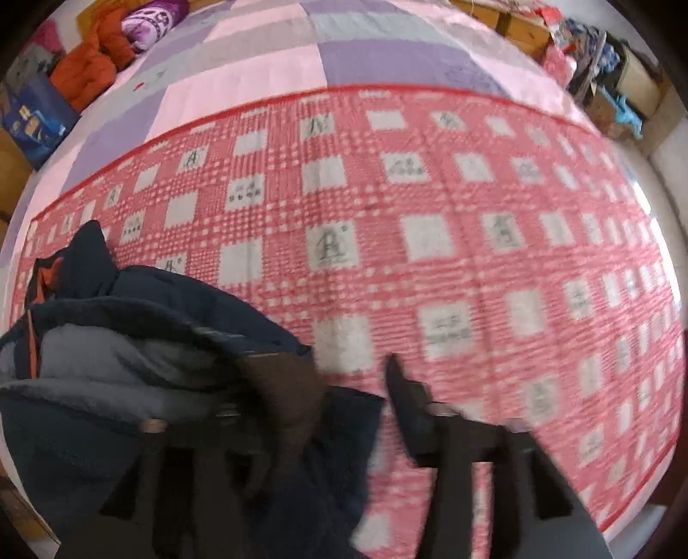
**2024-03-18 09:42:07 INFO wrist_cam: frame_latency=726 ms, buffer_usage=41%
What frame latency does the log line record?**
The recorded frame latency is 726 ms.

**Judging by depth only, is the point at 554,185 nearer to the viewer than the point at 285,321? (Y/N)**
N

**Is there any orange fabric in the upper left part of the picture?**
Yes, there is.

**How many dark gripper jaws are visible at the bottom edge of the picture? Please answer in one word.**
Two.

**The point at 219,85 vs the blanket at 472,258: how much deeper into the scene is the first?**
approximately 0.117 m

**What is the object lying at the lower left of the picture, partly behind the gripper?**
It is a dark navy garment with a grey lining.

